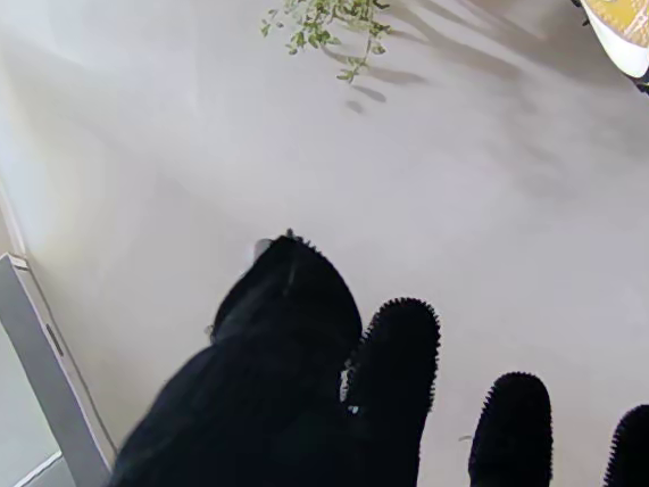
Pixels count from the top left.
For point (325, 122) and point (73, 57), which is farther from the camera?

point (73, 57)

How far from point (533, 63) is point (73, 57)? No need to be exact. Don't use digits.

forty-one centimetres

How far is point (533, 63) from where the picture was taken? No need to be exact. Don't use digits.

forty-eight centimetres

which is deeper point (463, 34) or point (68, 80)

point (68, 80)

Estimate depth: point (615, 137). No need to be exact. Don't use digits.

forty-five centimetres

Camera distance of point (565, 421)? No need to be exact. Don't use digits.

forty-four centimetres

How much distance lies between point (68, 80) and point (565, 421), point to point? No need to be exact. Don't use digits.

fifty-two centimetres

